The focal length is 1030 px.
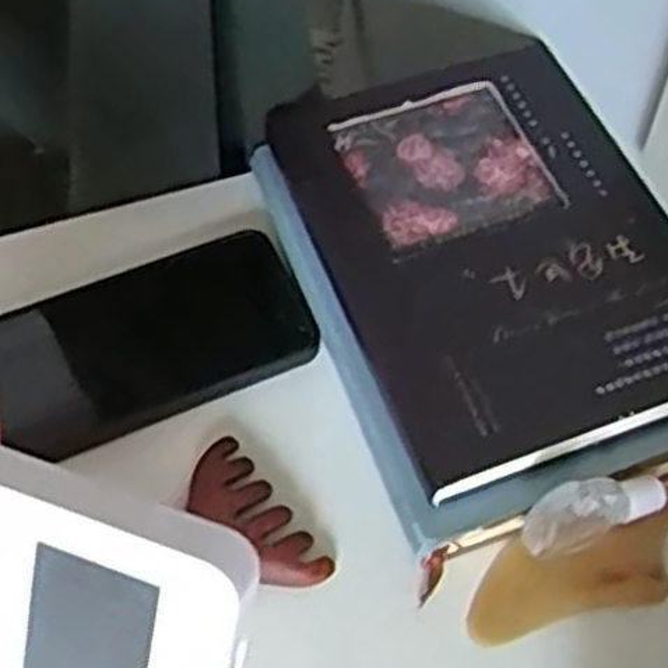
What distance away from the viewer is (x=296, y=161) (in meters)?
0.445

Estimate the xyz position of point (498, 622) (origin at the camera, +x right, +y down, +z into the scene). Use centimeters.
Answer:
(5.9, 10.3, 36.8)

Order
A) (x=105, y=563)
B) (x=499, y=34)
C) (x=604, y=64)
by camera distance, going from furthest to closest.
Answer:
(x=499, y=34) → (x=604, y=64) → (x=105, y=563)

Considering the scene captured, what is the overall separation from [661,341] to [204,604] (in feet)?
0.841

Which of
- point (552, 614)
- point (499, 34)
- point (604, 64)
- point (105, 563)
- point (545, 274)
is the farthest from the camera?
point (499, 34)

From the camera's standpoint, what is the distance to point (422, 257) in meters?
0.414

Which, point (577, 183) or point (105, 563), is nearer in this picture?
point (105, 563)

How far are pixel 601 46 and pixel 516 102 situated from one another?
0.056 m

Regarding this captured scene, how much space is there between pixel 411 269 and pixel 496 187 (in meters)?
0.061

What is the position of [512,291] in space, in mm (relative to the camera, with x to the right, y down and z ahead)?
(71, -17, 404)

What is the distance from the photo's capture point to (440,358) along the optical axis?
1.265 feet

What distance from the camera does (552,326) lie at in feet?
1.305

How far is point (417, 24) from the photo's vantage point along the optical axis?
652 mm

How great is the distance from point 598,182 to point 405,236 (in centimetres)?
8.9

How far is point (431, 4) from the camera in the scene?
0.624 meters

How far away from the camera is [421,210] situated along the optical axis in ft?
1.402

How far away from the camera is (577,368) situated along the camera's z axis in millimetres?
384

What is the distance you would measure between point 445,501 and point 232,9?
0.211 metres

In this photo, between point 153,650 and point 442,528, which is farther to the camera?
point 442,528

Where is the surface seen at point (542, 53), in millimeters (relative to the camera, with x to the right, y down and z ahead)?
(100, -134, 480)

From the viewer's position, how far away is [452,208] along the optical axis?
0.429m

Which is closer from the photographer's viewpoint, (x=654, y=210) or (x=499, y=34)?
(x=654, y=210)

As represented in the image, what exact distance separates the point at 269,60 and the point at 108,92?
0.229 feet
